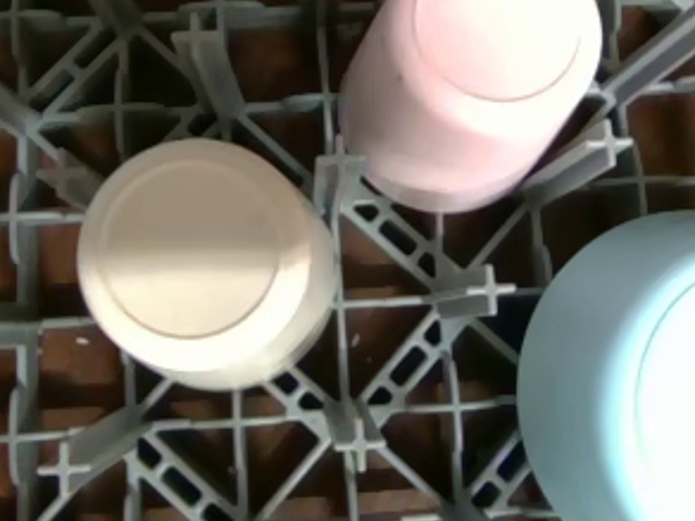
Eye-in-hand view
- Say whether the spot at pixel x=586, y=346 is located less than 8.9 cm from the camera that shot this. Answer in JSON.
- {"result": false}
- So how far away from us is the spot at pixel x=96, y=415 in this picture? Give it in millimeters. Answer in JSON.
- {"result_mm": 288}
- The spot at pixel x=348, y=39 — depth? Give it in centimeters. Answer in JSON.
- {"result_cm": 29.8}
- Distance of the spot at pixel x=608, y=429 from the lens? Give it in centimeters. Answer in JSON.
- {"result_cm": 20.4}
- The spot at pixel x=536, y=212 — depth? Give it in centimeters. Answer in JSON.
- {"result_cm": 28.8}
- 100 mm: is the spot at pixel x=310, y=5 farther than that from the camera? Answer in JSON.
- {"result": true}
